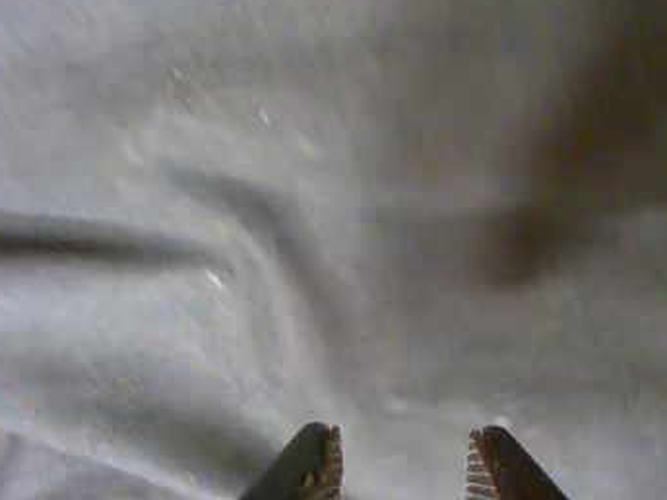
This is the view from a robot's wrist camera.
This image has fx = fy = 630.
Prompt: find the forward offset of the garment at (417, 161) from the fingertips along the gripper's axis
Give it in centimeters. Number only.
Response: 3.1

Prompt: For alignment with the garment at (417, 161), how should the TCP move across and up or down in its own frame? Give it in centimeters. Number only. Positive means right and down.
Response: 0.3, -3.6

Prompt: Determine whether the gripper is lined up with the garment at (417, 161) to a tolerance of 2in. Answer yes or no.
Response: Yes

